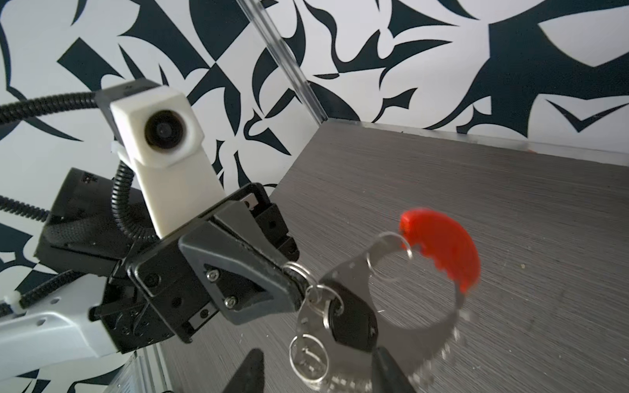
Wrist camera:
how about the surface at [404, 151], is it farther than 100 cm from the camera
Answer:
no
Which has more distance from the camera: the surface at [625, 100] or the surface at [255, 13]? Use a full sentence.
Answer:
Of the surface at [255, 13] and the surface at [625, 100], the more remote from the camera is the surface at [255, 13].
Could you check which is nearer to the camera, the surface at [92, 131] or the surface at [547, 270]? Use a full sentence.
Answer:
Comparing the surface at [92, 131] and the surface at [547, 270], the smaller distance from the camera belongs to the surface at [547, 270].
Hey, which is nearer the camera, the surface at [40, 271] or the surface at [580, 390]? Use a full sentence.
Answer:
In the depth comparison of the surface at [40, 271] and the surface at [580, 390], the closer one is the surface at [580, 390].
